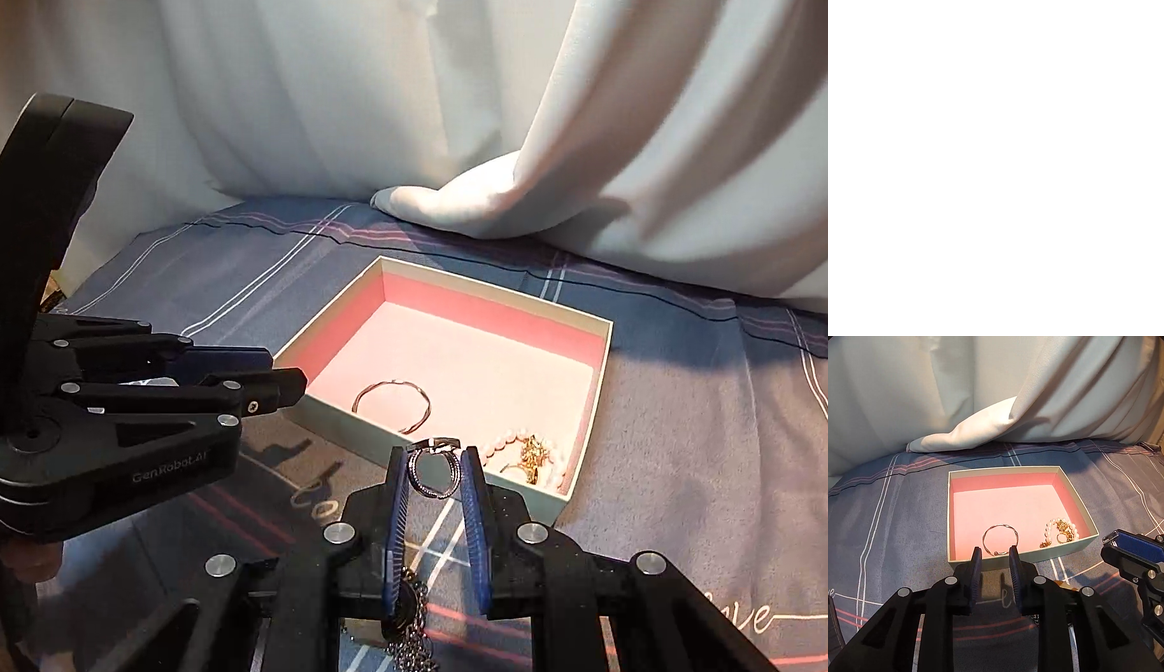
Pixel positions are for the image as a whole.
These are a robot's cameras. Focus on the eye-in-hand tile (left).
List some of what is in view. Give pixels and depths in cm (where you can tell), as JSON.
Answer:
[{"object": "dark ring-shaped pendant", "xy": [432, 471]}, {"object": "blue-grey plaid bedspread", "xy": [751, 424], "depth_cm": 21.4}, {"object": "thin bangle", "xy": [393, 407]}]

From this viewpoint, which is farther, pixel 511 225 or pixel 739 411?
pixel 511 225

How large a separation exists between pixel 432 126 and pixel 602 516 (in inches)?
16.63

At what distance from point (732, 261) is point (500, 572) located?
1.160 ft

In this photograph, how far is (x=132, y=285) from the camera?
0.481 m

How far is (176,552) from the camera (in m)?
0.187

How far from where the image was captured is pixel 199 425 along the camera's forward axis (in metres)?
0.100

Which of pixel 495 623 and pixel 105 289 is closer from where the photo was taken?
pixel 495 623

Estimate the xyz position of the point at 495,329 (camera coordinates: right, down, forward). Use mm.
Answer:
(68, -6, 325)

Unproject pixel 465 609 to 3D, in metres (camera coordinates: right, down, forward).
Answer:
(0.025, 0.144, 0.169)

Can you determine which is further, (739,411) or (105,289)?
(105,289)

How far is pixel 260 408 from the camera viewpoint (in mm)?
153

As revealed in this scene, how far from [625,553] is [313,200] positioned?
606mm

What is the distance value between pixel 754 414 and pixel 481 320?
248mm

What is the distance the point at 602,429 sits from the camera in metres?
0.249

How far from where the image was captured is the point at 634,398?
26.3cm

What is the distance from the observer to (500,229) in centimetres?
38.9

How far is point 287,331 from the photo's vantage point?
1.156 ft
